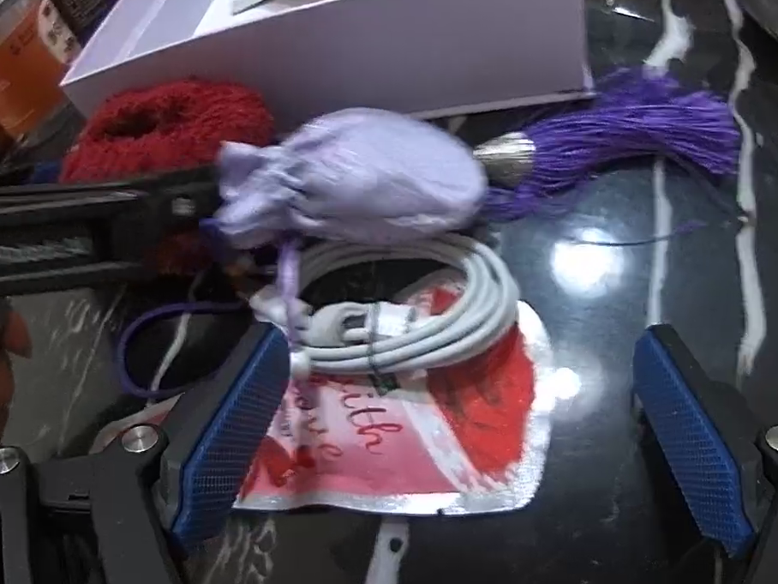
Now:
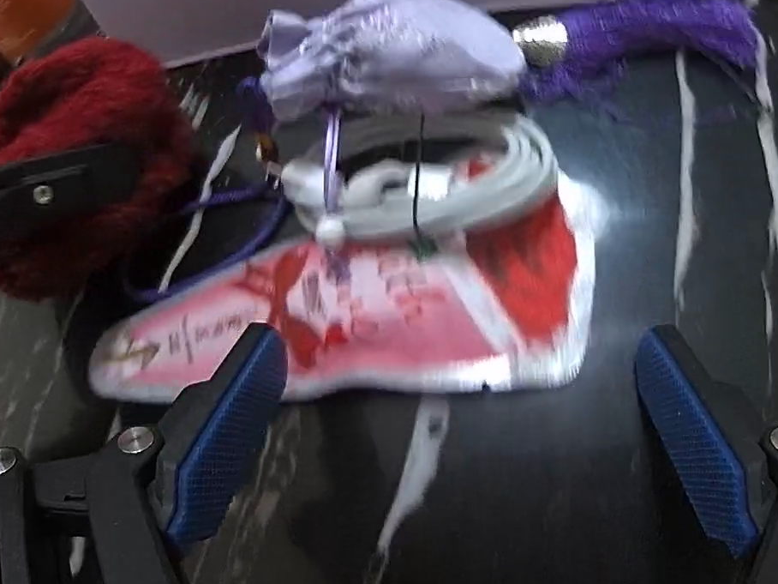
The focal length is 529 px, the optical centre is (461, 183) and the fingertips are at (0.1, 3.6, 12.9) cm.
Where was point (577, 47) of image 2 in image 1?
[544, 161]
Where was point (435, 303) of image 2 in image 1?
[394, 435]
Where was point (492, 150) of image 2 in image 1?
[454, 275]
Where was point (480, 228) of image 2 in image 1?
[438, 364]
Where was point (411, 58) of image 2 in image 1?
[363, 195]
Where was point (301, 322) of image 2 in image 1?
[273, 441]
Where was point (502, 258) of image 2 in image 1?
[460, 392]
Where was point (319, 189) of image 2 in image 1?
[283, 321]
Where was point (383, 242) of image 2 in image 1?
[346, 374]
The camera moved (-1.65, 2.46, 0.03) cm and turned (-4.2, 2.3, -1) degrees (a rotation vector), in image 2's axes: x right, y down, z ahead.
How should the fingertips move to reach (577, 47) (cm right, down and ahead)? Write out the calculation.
Match in image 1: (544, 161)
Lens distortion: small
With the camera's turn undone = (544, 161) rotated by (4.2, -2.3, 1) degrees = (523, 123)
Parallax in y = 123 - 47 = 76 px
Pixels from centre = 123 - 183 = -60 px
Depth = (focal length · move down - pixels from centre · move ahead) / parallax = (529 · 2.46 - (-60) · 0.03) / 76 = (1301.34 - (-1.8)) / 76 = 1303.14 / 76 = 17.1 cm
Right of the camera ≈ 3.9 cm
Down from the camera ≈ -4.6 cm
From the fingertips = (right, down, depth) - fingertips = (3.9, -4.6, 17.1) - (0.1, 3.6, 12.9) = (3.8, -8.2, 4.2) cm
If I closed now, would that point be between the fingertips? no
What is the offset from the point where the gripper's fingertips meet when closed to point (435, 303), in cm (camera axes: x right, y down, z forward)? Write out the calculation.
Match in image 1: (394, 435)
Lens distortion: too large to triangulate
Depth by eye ≈ 12.4 cm
Right of the camera = (x - centre x) · depth / focal length = (435 - 461) · 12.4 / 529 = -0.6 cm
Down from the camera = (y - centre y) · depth / focal length = (303 - 183) · 12.4 / 529 = 2.8 cm
From the fingertips = (right, down, depth) - fingertips = (-0.6, 2.8, 12.4) - (0.1, 3.6, 12.9) = (-0.7, -0.8, -0.5) cm
If I closed now, would that point be between the fingertips? yes
